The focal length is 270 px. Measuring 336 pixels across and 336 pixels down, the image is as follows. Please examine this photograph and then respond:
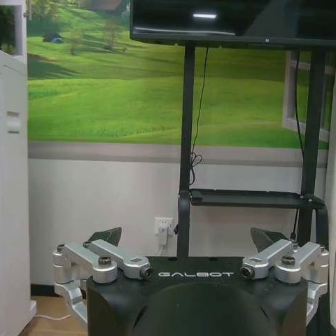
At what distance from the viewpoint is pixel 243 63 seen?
1209mm

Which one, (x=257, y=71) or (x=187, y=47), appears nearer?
(x=187, y=47)

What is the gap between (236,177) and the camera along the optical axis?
126.5 centimetres

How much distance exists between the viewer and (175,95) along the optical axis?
1244mm

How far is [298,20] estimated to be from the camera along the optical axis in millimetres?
951

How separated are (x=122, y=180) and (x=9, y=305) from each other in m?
0.638

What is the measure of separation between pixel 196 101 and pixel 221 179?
1.212 ft

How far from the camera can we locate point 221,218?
1287 millimetres

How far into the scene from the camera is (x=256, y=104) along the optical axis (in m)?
1.225

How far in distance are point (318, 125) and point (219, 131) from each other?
409mm

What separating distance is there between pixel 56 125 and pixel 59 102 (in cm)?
10.8

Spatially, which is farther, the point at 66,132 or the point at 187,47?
the point at 66,132

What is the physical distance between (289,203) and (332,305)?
0.540 metres

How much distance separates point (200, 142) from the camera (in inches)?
49.54

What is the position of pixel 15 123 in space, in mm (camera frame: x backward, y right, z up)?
(-957, -528, 154)

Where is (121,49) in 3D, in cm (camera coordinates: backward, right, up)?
(-123.7, -20.9, 53.4)

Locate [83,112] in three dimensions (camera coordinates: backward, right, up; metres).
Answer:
(-1.276, -0.390, 0.258)

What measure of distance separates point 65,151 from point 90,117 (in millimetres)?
203

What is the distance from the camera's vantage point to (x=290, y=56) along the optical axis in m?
1.193

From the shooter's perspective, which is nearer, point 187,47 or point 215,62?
point 187,47

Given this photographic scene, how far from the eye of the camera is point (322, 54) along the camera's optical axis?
108.1 cm
